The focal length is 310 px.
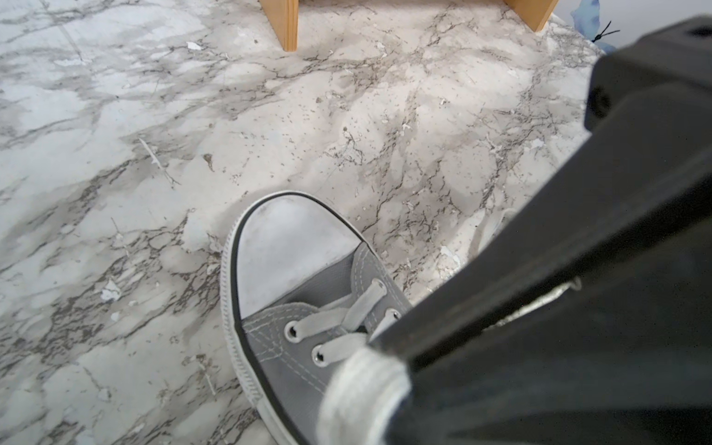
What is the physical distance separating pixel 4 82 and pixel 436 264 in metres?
0.314

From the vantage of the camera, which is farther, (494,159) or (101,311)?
(494,159)

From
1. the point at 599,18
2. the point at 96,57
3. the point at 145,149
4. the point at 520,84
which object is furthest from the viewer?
the point at 599,18

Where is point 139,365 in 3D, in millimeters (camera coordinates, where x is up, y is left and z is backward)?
(-66, 106, -157)

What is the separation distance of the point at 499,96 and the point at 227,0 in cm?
29.8

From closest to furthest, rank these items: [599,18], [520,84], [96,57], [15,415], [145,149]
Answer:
1. [15,415]
2. [145,149]
3. [96,57]
4. [520,84]
5. [599,18]

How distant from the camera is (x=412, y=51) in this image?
0.341 meters

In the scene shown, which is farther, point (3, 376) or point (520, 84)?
point (520, 84)

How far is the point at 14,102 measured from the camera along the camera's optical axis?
0.687 ft

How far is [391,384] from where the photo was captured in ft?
0.169

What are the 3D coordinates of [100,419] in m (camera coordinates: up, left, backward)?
(-0.083, 0.115, -0.144)

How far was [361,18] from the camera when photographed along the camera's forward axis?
1.150ft

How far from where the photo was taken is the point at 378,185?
0.792ft

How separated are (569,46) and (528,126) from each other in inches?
8.91

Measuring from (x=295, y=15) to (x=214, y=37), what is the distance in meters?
0.076

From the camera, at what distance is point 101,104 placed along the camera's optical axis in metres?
0.223

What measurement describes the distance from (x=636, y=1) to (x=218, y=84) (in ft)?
2.003

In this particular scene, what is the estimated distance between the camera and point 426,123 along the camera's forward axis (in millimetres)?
289

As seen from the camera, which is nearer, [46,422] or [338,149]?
[46,422]

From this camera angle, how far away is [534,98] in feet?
1.153

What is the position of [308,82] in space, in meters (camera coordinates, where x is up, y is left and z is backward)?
(0.118, 0.042, -0.280)

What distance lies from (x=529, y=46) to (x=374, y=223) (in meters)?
0.367

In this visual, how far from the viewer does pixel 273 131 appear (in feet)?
0.803
